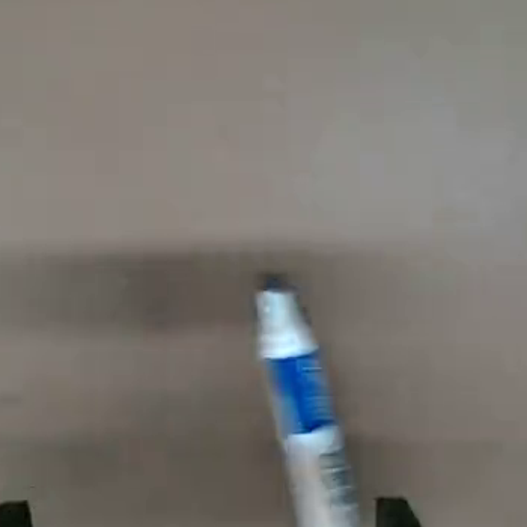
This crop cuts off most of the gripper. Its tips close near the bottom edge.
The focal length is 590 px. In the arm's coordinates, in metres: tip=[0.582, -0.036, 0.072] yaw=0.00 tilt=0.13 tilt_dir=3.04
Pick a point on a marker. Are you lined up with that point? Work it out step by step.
Marker: at (313, 453)
Going straight down, the gripper lands at: (241, 422)
Offset right in the image: about 0.027 m
Offset up in the image: about -0.009 m
Image right, in the arm's axes = (cos(yaw), sin(yaw)) = (cos(0.00), sin(0.00)) = (1.000, 0.000)
Image up, in the arm's axes = (-sin(yaw), cos(yaw)) = (0.000, 1.000)
Move = offset right * image right + offset up * image up = 0.027 * (1.000, 0.000) + (-0.009) * (0.000, 1.000) = (0.027, -0.009) m
Goal = tip + move = (0.582, -0.036) + (0.027, -0.009) = (0.609, -0.045) m
Length of the move = sqrt(0.027^2 + (-0.009)^2) = 0.028 m
Lined up (within 0.02 m)? 0.028 >= 0.02, so no
